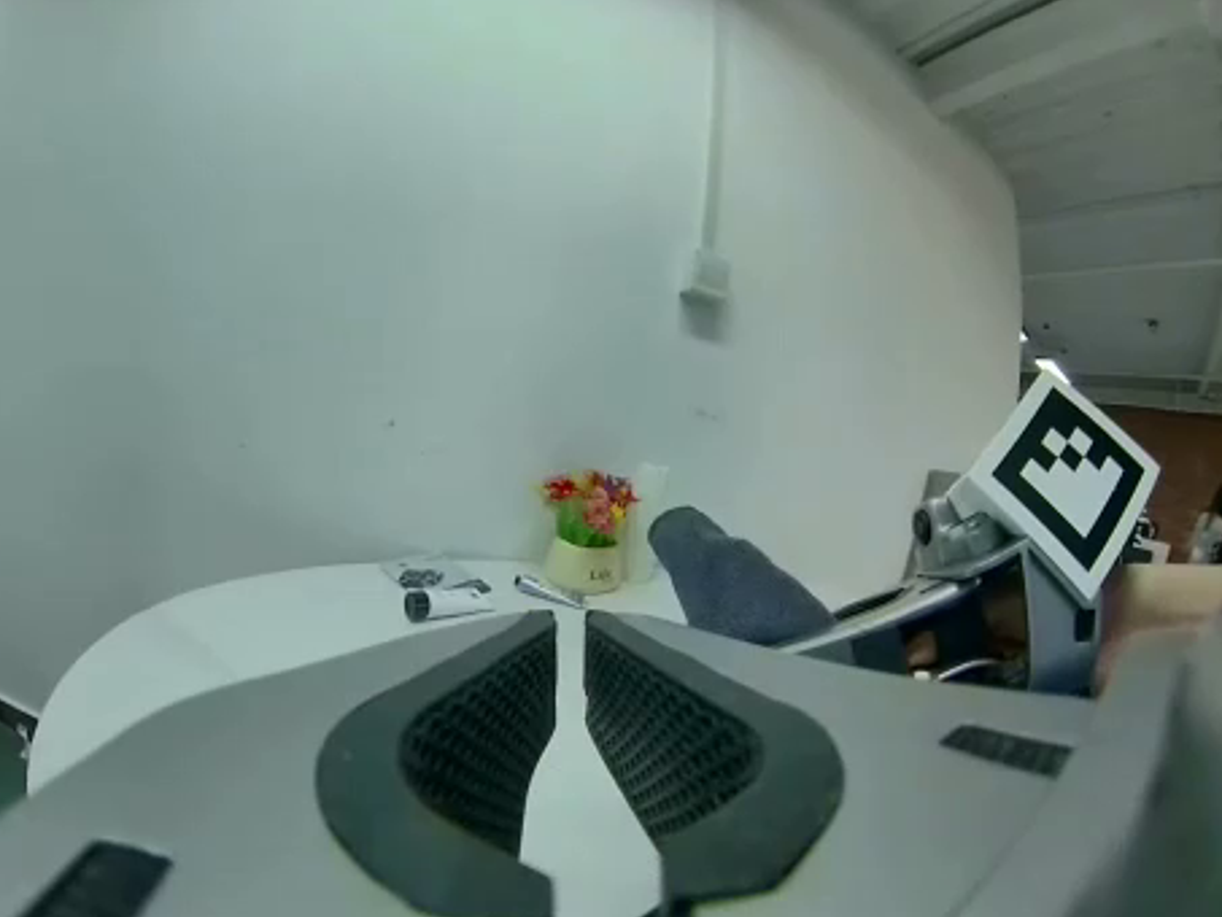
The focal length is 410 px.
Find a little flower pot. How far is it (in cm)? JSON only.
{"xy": [581, 570], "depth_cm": 62.0}
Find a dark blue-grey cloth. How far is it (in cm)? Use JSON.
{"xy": [732, 589], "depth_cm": 17.7}
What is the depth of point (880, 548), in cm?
102.2
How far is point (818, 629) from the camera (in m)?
0.150
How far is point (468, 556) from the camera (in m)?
0.681
